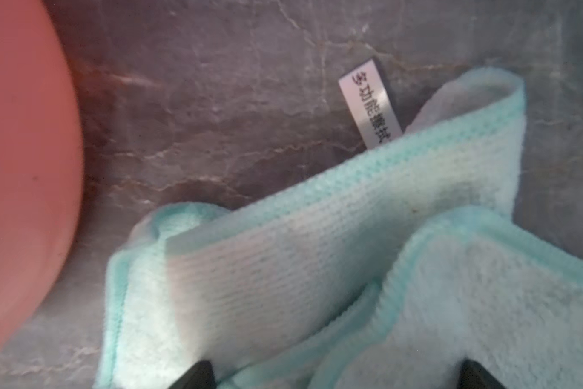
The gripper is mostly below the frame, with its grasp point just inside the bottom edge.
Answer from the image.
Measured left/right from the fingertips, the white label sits 0.4cm right.
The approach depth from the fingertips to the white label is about 3.8cm.
